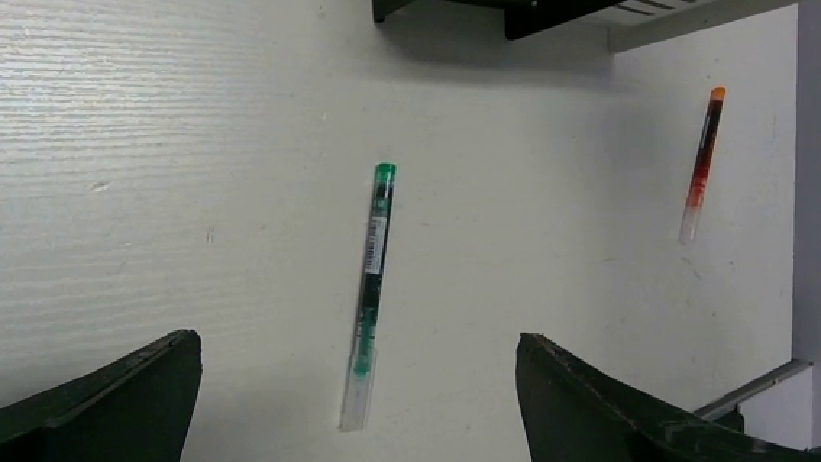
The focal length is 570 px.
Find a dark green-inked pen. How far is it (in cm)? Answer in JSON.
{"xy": [362, 365], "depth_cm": 30.1}
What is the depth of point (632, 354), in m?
0.453
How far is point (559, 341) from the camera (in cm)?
40.0
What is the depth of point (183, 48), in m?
0.242
